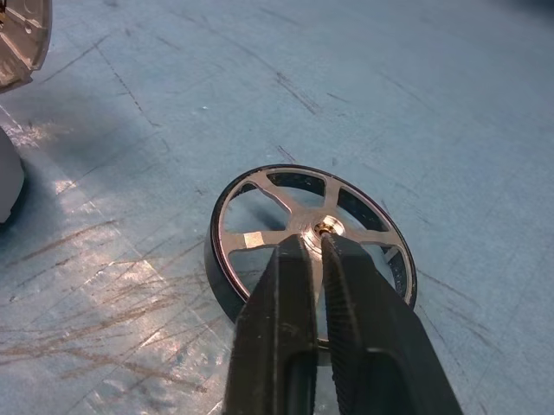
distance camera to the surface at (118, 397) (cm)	12
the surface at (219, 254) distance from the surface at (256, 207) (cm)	7
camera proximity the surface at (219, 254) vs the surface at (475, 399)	surface at (219, 254)
